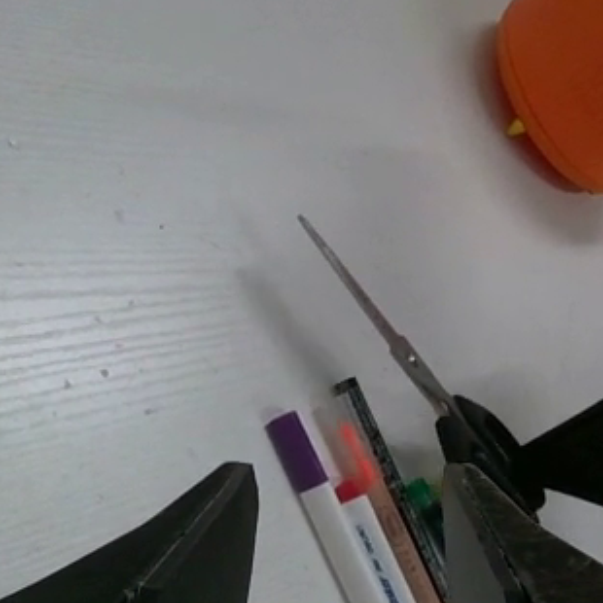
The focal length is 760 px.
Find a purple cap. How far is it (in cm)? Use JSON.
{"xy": [286, 432], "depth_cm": 29.2}
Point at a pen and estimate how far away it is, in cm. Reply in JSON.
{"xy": [343, 549], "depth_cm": 29.2}
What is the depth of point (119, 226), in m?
0.277
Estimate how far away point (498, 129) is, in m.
0.471
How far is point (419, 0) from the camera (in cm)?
45.5
